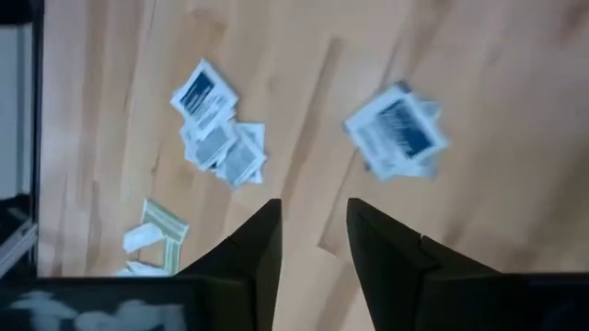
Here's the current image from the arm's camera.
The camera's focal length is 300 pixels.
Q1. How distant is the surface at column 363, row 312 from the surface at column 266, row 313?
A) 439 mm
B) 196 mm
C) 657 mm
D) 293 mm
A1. B

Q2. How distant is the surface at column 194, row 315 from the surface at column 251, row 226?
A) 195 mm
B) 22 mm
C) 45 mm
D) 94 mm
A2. C

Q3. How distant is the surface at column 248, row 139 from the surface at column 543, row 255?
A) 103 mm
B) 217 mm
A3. B

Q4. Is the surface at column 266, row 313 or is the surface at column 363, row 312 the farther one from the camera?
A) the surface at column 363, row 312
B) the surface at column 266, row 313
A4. A

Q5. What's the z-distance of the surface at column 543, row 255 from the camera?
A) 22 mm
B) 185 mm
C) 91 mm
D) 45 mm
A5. B

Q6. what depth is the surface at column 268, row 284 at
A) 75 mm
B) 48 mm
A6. A

